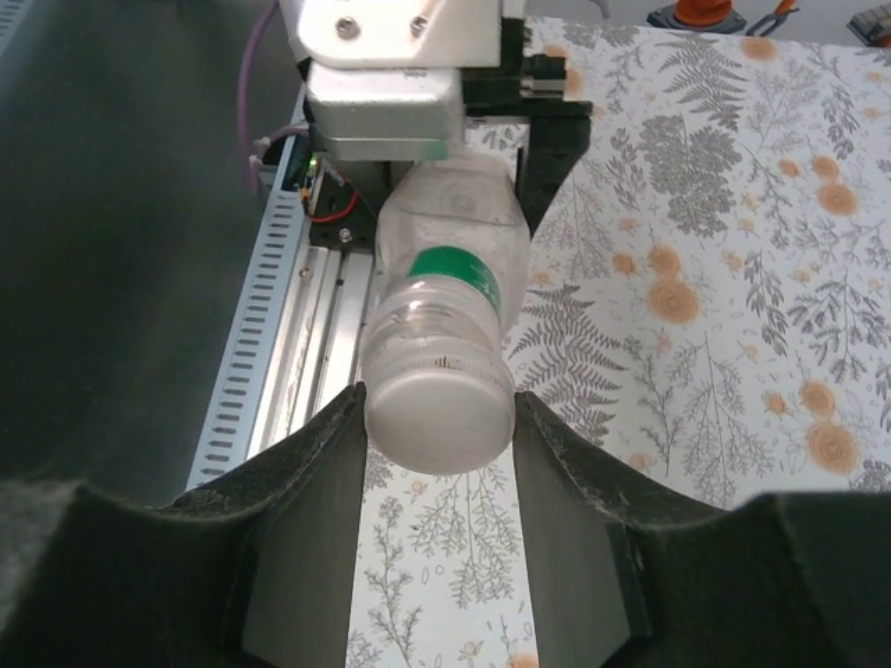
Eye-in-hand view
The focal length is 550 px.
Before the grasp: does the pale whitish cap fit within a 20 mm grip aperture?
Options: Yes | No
No

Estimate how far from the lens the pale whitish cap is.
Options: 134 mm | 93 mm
134 mm

